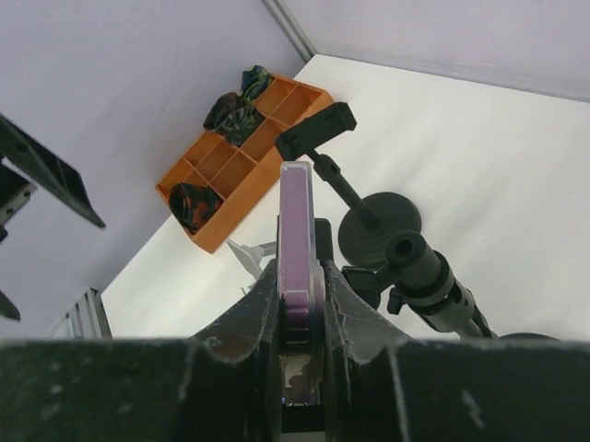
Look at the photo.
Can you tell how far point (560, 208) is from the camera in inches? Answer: 15.8 inches.
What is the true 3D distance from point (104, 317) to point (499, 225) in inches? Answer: 28.7 inches.
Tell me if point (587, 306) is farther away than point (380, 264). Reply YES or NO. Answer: NO.
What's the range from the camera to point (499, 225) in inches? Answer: 16.9 inches.
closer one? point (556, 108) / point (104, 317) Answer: Point (556, 108).
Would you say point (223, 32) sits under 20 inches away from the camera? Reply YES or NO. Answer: NO.
